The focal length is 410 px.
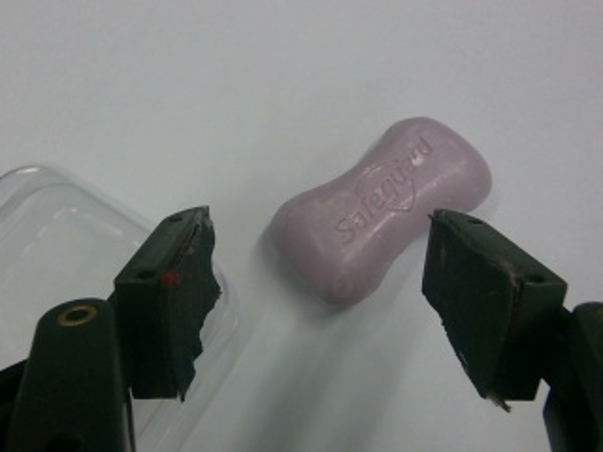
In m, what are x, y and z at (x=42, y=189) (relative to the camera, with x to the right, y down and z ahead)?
(-0.133, -0.019, 0.203)

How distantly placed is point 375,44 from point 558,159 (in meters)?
0.11

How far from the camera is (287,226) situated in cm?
15.9

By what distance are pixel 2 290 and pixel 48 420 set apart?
0.560 feet

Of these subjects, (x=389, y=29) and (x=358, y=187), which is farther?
(x=389, y=29)

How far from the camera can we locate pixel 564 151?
7.85 inches

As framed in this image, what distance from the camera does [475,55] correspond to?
0.23 meters

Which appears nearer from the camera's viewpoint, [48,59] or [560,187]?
[560,187]

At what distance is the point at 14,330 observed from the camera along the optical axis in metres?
0.17

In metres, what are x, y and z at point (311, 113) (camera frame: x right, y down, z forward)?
(0.005, -0.059, 0.216)

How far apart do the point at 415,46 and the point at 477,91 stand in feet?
0.15

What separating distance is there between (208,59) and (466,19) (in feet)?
0.50

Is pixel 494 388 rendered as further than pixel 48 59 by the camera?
No

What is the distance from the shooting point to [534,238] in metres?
0.18

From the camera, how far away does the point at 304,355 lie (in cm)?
16.6

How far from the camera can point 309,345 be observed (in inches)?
6.58

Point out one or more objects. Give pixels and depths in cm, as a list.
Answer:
- pink soap bar [383, 206]: 15.7 cm

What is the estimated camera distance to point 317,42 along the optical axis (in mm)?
238
